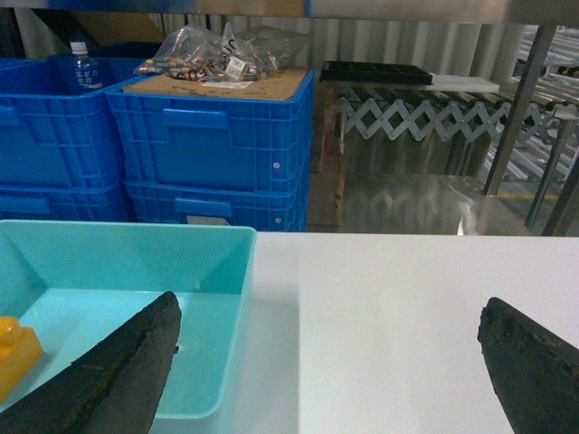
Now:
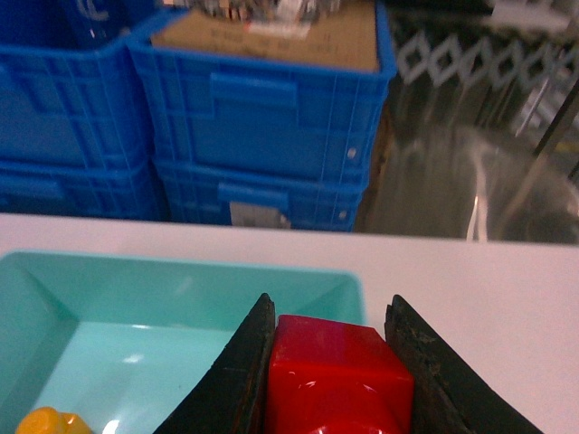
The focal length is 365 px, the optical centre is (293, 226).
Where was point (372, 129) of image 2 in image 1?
[290, 145]
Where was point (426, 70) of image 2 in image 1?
[382, 127]
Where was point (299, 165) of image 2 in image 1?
[238, 178]
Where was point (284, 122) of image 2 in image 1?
[222, 143]
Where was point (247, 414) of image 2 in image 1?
on the gripper
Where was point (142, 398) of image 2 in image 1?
[88, 332]
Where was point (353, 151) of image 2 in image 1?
[277, 164]
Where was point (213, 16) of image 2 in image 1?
[176, 77]
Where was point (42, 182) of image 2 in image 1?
[34, 200]
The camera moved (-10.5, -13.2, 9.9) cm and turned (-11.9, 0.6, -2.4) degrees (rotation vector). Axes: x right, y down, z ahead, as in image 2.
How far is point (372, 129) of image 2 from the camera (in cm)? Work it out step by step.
Match in image 1: (290, 145)
Lens distortion: small
Without the rotation = (290, 145) rotated by (11.9, -0.6, 2.4) degrees = (291, 60)
Parallax in x = 291 - 372 = -81 px
Pixels from centre = 291 - 293 = -2 px
Depth = (focal length * move right - pixels from centre * move ahead) / parallax = (365 * (-10.5) - (-2) * 9.9) / (-81) = (-3832.5 - (-19.8)) / (-81) = -3812.7 / (-81) = 47.1 cm
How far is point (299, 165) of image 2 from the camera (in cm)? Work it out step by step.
Match in image 1: (238, 178)
Lens distortion: small
Without the rotation = (238, 178) rotated by (11.9, -0.6, 2.4) degrees = (235, 95)
Parallax in y = 95 - 165 = -70 px
Pixels from centre = 95 - 226 = -131 px
Depth = (focal length * move down - pixels from centre * move ahead) / parallax = (365 * (-13.2) - (-131) * 9.9) / (-70) = (-4818 - (-1296.9)) / (-70) = -3521.1 / (-70) = 50.3 cm
